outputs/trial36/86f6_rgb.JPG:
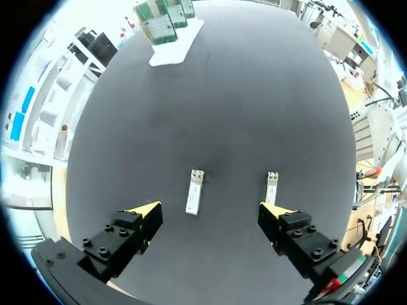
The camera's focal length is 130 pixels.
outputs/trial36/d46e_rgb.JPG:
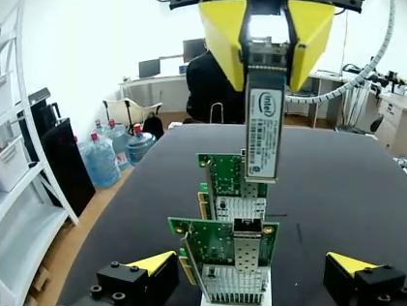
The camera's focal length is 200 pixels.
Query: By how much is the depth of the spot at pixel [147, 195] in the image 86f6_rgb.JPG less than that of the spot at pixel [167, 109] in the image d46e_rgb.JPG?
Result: 317.9 centimetres.
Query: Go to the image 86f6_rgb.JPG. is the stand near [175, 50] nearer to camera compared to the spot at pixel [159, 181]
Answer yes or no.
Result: No.
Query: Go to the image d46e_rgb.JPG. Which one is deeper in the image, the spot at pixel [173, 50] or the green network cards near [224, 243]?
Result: The spot at pixel [173, 50].
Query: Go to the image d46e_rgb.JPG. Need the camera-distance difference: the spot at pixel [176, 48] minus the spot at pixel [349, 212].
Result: 256.7 centimetres.
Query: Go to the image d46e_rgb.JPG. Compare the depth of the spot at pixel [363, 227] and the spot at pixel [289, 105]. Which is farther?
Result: The spot at pixel [289, 105].
